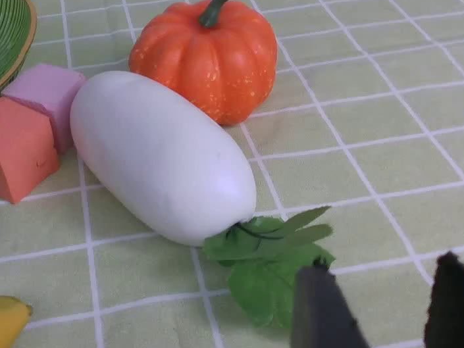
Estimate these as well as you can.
[request] Would the radish near (164, 156) make it through a 41mm-wide passage?
[reply] no
